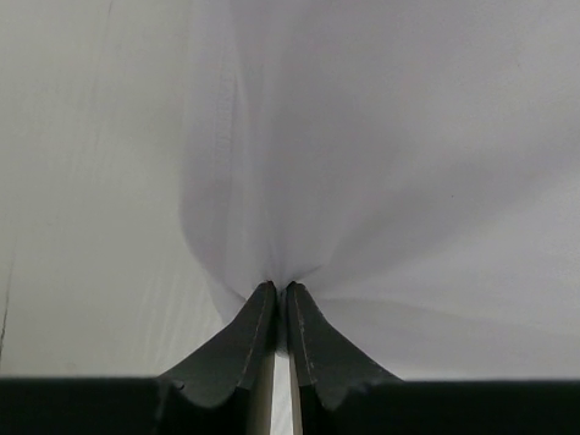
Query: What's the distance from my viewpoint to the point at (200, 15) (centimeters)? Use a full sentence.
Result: The z-distance from the camera to the point at (200, 15) is 16.3 centimeters.
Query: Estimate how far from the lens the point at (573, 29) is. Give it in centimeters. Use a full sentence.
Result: The point at (573, 29) is at a depth of 14.2 centimeters.
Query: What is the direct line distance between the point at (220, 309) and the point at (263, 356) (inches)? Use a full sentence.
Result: Taking depth into account, the point at (220, 309) and the point at (263, 356) are 4.4 inches apart.
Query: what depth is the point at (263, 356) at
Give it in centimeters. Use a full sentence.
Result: From the lens, the point at (263, 356) is about 8.8 centimeters away.
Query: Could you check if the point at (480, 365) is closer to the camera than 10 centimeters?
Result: No.
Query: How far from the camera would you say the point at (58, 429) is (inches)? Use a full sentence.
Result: Relative to the camera, the point at (58, 429) sits at a depth of 1.2 inches.
